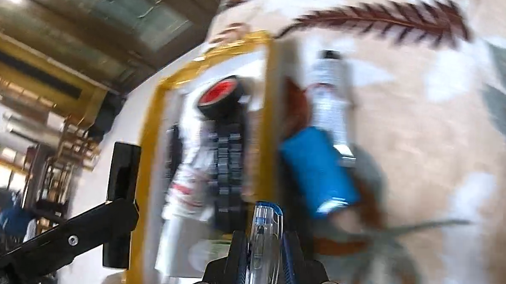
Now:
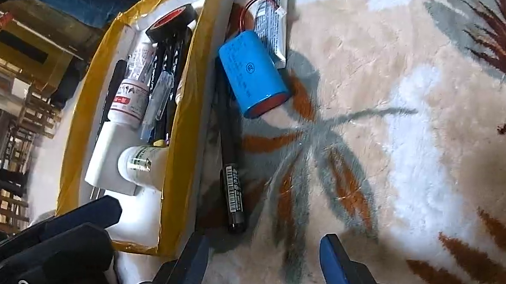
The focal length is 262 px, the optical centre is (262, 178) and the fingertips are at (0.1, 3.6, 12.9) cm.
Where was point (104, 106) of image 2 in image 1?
[162, 184]
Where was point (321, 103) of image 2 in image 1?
[387, 210]
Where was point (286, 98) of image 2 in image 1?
[354, 202]
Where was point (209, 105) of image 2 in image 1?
[278, 200]
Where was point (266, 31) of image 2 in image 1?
[329, 125]
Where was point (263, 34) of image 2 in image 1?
[326, 128]
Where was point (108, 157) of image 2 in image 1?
[179, 251]
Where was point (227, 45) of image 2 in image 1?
[293, 143]
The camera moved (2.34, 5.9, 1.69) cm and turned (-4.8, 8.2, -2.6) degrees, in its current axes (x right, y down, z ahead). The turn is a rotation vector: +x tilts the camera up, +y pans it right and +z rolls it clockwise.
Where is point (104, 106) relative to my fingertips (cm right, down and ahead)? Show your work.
Same point in image 1: (162, 184)
Lens distortion: too large to triangulate
Depth by eye: about 26.2 cm
Right of the camera: about -18.7 cm
Down from the camera: about -8.5 cm
From the fingertips = (right, down, depth) - fingertips = (-18.7, -8.5, 26.2) - (0.1, 3.6, 12.9) = (-18.8, -12.1, 13.3) cm
Would closing now pinch that exact spot? no
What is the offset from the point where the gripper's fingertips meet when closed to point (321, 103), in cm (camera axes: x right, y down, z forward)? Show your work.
Same point in image 1: (387, 210)
Lens distortion: too large to triangulate
Depth by eye: about 15.8 cm
Right of the camera: about 3.7 cm
Down from the camera: about -4.8 cm
From the fingertips = (right, down, depth) - fingertips = (3.7, -4.8, 15.8) - (0.1, 3.6, 12.9) = (3.6, -8.4, 2.9) cm
Would closing now pinch that exact spot? no
